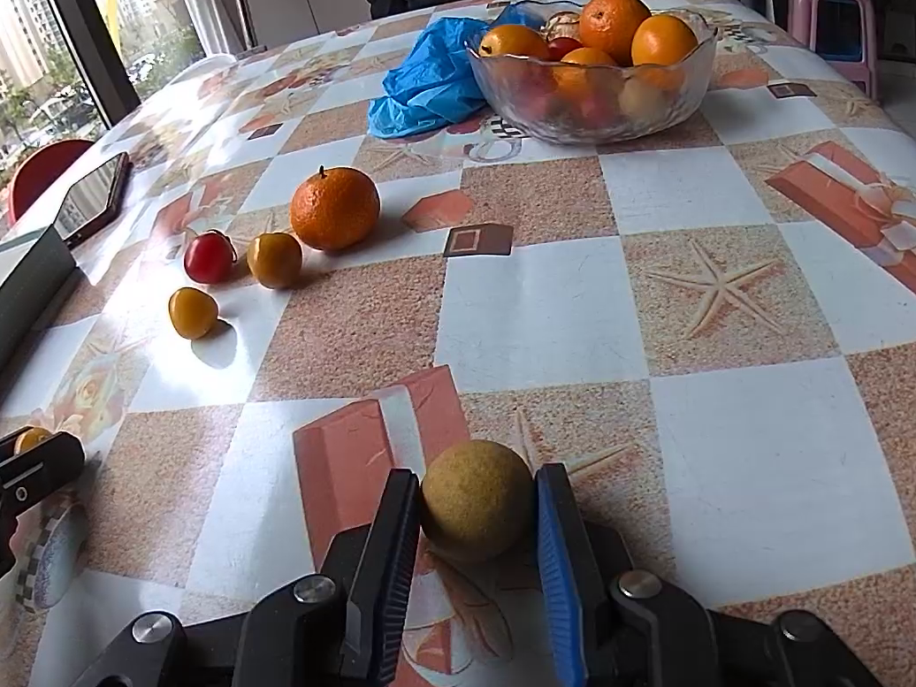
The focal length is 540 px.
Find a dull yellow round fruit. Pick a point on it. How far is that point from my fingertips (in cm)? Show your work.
Where the fingertips would meet: pixel (477, 499), depth ≈ 12.9 cm
Dull yellow round fruit: pixel (478, 511), depth ≈ 10.4 cm
Forward = object depth - fingertip depth = 10.4 - 12.9 = -2.5 cm
Right of the fingertips ≈ 0.0 cm
Down from the fingertips ≈ -0.4 cm
Total distance = sqrt(forward^2 + right^2 + down^2) = sqrt((-2.5)^2 + 0.0^2 + (-0.4)^2) = 2.5 cm
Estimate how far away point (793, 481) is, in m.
0.115
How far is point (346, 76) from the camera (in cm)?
41.1
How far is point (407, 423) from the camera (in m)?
0.153
